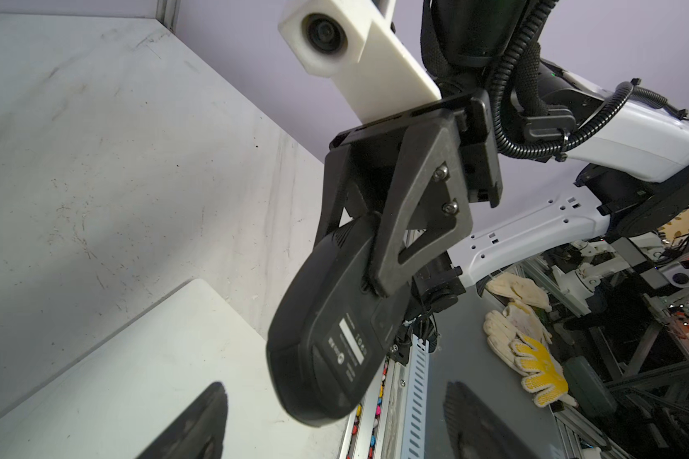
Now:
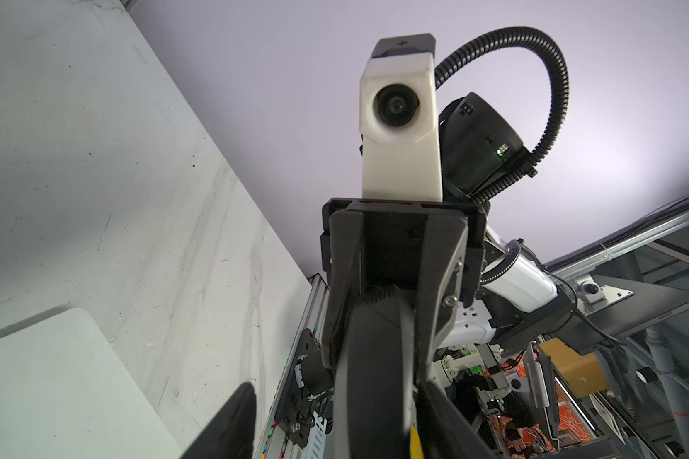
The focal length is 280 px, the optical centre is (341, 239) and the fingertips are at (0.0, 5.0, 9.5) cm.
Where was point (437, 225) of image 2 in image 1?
[411, 137]
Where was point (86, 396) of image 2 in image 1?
[217, 336]
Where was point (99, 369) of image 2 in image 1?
[221, 317]
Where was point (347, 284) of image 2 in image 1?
[329, 219]
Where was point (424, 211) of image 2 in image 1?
[407, 122]
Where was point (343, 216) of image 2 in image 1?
[334, 154]
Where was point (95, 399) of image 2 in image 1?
[224, 337]
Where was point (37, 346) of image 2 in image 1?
[180, 307]
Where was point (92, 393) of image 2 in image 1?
[221, 333]
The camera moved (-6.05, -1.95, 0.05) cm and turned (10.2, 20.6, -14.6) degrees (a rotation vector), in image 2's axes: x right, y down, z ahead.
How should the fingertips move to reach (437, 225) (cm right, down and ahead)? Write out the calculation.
In image 1: (411, 137)
Lens distortion: small
With the camera's turn undone = (411, 137) rotated by (-10.2, -20.6, 14.6) degrees = (324, 200)
Disparity in x = 324 - 437 = -113 px
Pixels from centre = 324 - 341 = -17 px
Depth = (focal length * move right - pixels from centre * move ahead) / disparity = (280 * (-6.05) - (-17) * 0.05) / (-113) = (-1694 - (-0.85)) / (-113) = -1693.15 / (-113) = 15.0 cm
Right of the camera = (x - centre x) * depth / focal length = (437 - 341) * 15.0 / 280 = 5.1 cm
Down from the camera = (y - centre y) * depth / focal length = (225 - 239) * 15.0 / 280 = -0.8 cm
From the fingertips = (right, down, depth) - fingertips = (5.1, -0.8, 15.0) - (0.0, 5.0, 9.5) = (5.1, -5.8, 5.5) cm
Between the fingers? no
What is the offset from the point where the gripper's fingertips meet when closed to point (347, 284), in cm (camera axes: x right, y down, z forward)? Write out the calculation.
In image 1: (329, 219)
Lens distortion: small
With the camera's turn undone = (329, 219) rotated by (-10.2, -20.6, 14.6) degrees = (222, 253)
Disparity in x = 222 - 347 = -125 px
Pixels from centre = 222 - 341 = -119 px
Depth = (focal length * move right - pixels from centre * move ahead) / disparity = (280 * (-6.05) - (-119) * 0.05) / (-125) = (-1694 - (-5.95)) / (-125) = -1688.05 / (-125) = 13.5 cm
Right of the camera ~ 0.3 cm
Down from the camera ~ 2.0 cm
From the fingertips = (right, down, depth) - fingertips = (0.3, 2.0, 13.5) - (0.0, 5.0, 9.5) = (0.3, -3.0, 4.0) cm
Between the fingers? no
